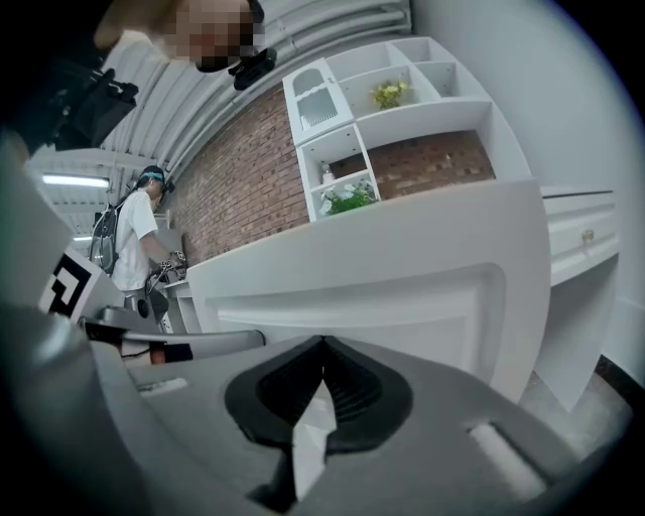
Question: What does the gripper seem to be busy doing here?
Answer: Holding a pale, pointed object

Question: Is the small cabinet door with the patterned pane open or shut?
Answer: The small cabinet door looks shut.

Question: distance camera the spot at pixel (293, 222)
Give it in cm. No need to be exact. Leave out the unit.
Answer: 103

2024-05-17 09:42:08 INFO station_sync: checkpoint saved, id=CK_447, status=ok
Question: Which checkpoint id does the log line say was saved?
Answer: The saved checkpoint id is CK_447.

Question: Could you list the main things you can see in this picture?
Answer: There is a gripper, white furniture with shelves, a brick-patterned wall, some plants, a drawer, a ceiling light and people wearing head-mounted gear.

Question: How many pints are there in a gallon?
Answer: Eight pints

